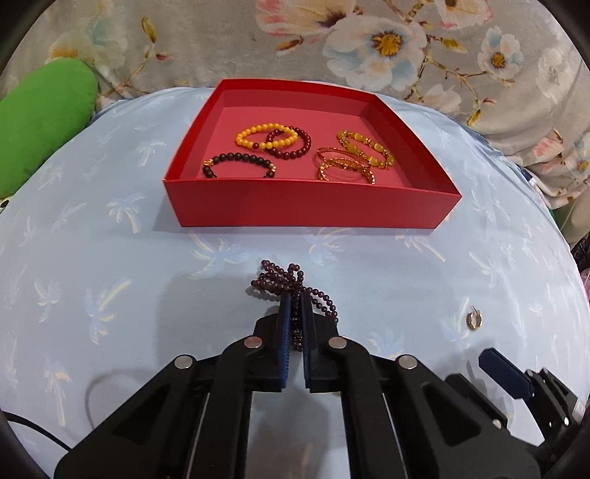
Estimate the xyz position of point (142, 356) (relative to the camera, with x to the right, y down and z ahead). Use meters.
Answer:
(-0.092, 0.071, 0.099)

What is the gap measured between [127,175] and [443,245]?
326 millimetres

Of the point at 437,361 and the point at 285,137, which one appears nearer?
the point at 437,361

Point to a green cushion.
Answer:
(41,121)

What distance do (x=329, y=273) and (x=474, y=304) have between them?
0.139 metres

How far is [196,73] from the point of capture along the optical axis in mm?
345

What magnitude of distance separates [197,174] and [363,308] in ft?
0.590

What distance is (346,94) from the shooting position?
0.962 ft

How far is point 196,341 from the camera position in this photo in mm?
113

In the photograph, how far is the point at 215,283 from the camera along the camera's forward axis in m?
0.136

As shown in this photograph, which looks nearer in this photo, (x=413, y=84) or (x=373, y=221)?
(x=373, y=221)

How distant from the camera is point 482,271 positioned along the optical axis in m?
0.172

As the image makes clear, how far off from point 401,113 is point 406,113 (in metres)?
0.015

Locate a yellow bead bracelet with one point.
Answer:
(257, 134)

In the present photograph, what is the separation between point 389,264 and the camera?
6.46 inches

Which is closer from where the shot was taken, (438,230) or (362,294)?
(362,294)

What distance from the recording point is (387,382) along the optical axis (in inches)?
2.45

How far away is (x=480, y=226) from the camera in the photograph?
0.711 ft

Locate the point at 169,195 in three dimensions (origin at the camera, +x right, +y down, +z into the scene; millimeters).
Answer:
(-84, -29, 133)

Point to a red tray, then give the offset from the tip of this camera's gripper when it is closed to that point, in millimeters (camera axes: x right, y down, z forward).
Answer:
(313, 206), offset (13, -58, 25)
